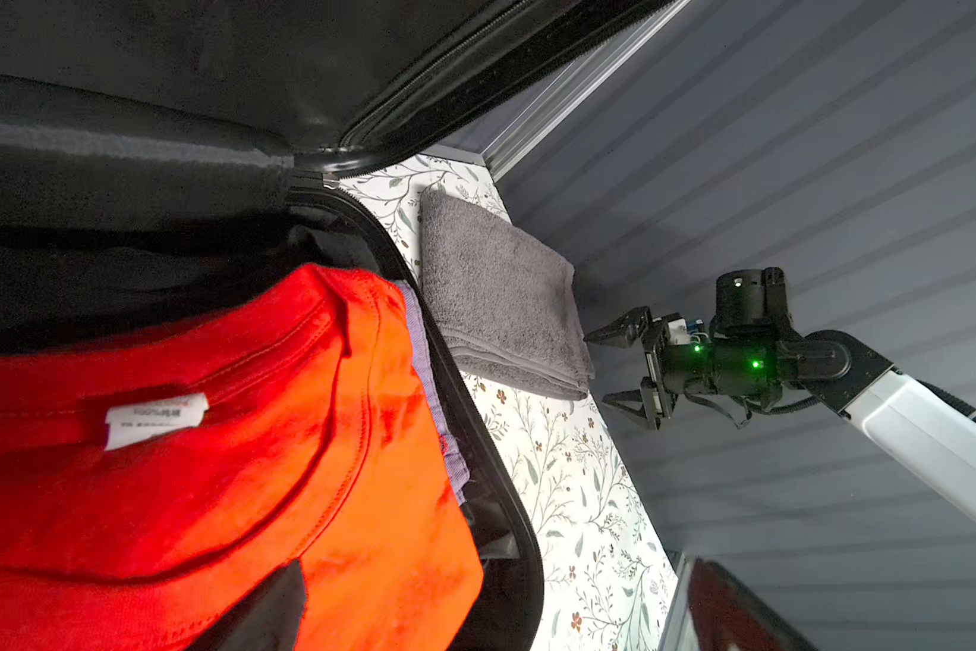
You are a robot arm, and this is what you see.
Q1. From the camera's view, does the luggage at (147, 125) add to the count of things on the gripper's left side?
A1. Yes.

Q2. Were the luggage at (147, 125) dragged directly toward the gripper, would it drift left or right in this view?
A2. Right.

